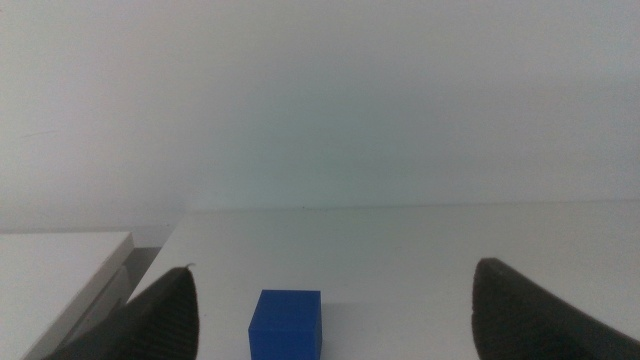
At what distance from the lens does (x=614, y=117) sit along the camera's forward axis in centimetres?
58.5

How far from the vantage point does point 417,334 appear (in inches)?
15.68

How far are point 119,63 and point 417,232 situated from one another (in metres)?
0.431

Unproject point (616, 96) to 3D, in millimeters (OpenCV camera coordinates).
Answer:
(375, -106, 574)

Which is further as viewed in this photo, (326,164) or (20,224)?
(20,224)

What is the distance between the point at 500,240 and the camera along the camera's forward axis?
21.45 inches

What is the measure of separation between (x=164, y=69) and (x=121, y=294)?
0.920ft

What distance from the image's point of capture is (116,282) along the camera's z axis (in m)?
0.534

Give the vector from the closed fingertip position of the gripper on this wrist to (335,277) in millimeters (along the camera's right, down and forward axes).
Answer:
(13, 73, 366)

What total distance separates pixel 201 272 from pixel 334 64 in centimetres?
29.6

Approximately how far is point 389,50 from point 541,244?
0.293 meters

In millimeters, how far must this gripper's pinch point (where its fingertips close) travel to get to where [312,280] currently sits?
370

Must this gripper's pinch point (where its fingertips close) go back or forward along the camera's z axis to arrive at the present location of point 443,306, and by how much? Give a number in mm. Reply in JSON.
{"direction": "forward", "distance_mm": 314}

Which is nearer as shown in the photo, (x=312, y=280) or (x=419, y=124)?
(x=312, y=280)

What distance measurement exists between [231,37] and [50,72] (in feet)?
0.777

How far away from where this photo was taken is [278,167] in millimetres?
622

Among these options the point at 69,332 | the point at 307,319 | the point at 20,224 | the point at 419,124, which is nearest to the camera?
the point at 307,319

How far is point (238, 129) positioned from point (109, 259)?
0.223 meters

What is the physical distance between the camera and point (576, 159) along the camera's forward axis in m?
0.608

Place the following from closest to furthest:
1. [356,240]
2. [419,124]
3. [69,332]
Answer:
[69,332], [356,240], [419,124]

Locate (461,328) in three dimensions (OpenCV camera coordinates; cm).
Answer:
(12.6, 13.2, 40.5)

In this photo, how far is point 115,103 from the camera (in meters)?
0.592

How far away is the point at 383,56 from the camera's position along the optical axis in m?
0.563

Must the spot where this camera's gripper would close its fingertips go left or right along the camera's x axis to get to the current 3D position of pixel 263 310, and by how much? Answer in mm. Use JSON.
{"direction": "left", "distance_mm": 47}

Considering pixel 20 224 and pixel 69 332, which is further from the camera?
pixel 20 224

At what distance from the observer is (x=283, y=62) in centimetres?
56.8

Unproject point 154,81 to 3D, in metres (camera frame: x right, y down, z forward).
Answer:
(-0.210, -0.126, 0.580)
